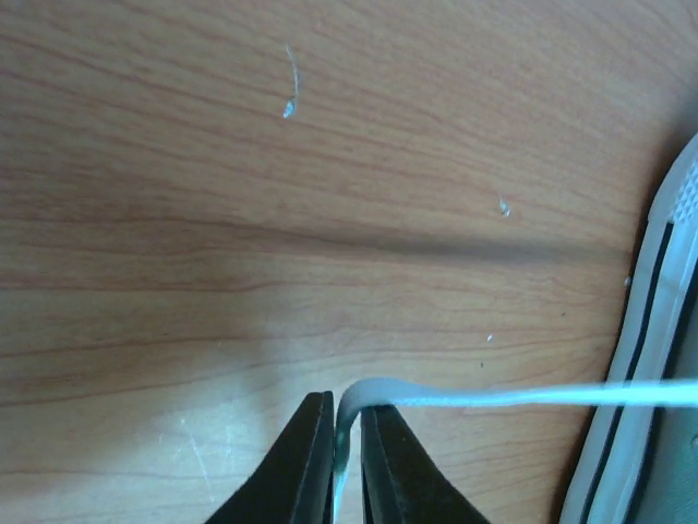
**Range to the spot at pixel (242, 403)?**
4.7 in

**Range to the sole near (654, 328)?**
7.6 in

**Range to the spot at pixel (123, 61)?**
3.9 in

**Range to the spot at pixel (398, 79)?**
5.3 in

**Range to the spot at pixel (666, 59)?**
8.0 in

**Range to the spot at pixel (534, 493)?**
7.4 in

